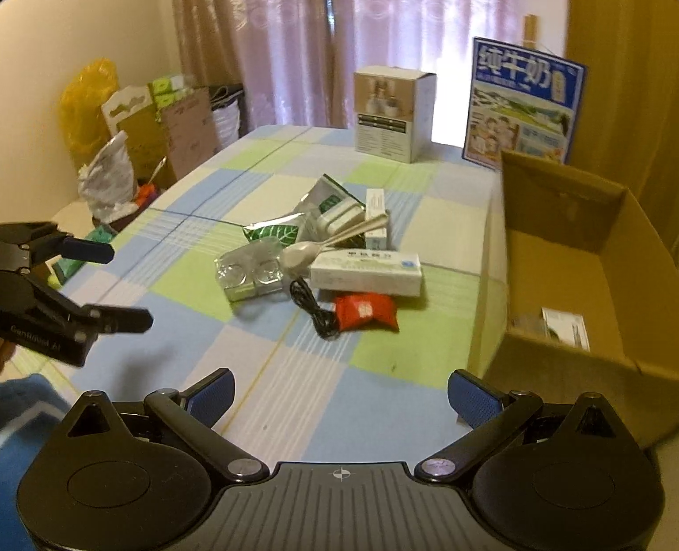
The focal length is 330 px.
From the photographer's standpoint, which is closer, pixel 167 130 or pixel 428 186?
pixel 428 186

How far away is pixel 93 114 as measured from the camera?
1.082m

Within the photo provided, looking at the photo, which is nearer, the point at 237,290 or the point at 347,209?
the point at 237,290

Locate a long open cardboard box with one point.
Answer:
[602, 271]

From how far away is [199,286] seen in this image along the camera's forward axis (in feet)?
1.320

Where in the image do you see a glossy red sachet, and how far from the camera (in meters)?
(366, 312), 0.333 meters

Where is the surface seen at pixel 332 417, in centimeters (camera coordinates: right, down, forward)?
(-0.6, 12.3, 26.9)

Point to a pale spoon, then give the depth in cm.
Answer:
[304, 251], 39.0 cm

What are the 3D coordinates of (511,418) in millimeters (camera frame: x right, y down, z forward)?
(42, 35, 68)

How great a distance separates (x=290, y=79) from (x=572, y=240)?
1.530m

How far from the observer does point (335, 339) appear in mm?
334

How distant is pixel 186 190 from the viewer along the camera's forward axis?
1.987 ft

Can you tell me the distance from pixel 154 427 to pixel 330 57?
5.452ft

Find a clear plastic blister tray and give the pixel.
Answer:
(249, 275)

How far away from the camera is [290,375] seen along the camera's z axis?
305 mm

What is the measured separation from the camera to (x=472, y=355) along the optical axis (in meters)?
0.289

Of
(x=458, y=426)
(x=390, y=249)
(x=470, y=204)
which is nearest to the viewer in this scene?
(x=458, y=426)

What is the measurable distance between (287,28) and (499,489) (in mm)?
1772

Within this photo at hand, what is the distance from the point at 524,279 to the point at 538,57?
41.1 centimetres

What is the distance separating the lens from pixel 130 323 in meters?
0.177

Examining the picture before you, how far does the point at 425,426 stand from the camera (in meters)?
0.258
